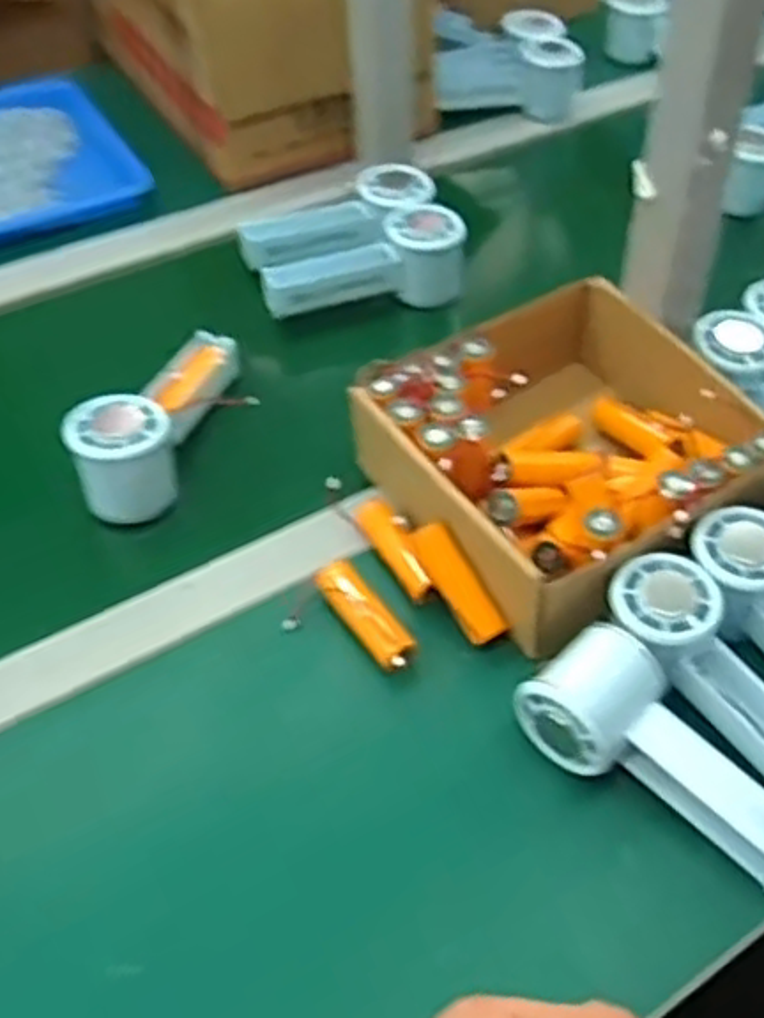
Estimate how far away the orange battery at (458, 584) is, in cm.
56.2
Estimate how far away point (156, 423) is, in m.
0.611
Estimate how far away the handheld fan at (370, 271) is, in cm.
75.8
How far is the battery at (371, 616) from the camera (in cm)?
56.3
